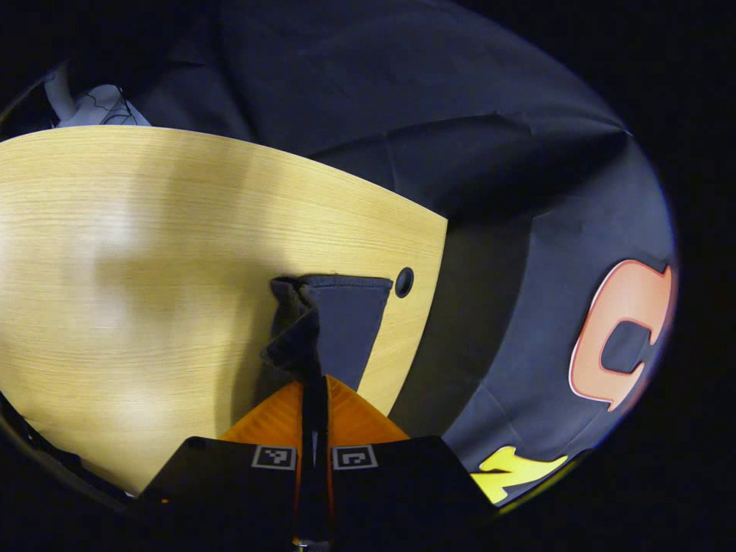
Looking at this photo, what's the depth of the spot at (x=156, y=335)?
0.146 m.
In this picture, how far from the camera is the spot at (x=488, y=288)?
0.399 m.
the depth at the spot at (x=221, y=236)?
0.179 m.
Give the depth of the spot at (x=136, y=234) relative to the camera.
0.121 m.
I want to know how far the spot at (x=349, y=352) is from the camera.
0.335 m.
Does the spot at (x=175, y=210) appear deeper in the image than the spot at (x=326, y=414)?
Yes.
